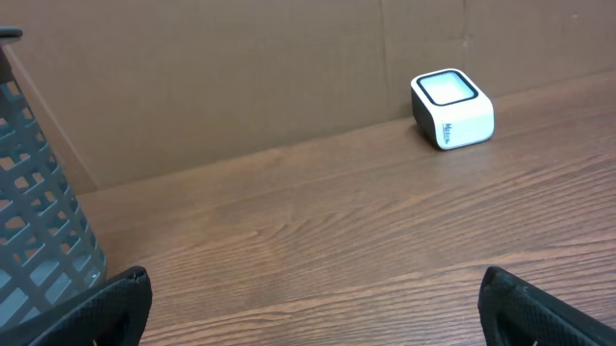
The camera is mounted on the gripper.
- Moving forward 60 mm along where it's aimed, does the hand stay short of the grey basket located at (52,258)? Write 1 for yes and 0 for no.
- 1
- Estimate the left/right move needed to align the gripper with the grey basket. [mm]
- 226 mm to the left
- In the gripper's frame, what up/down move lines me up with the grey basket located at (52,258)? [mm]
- 114 mm down
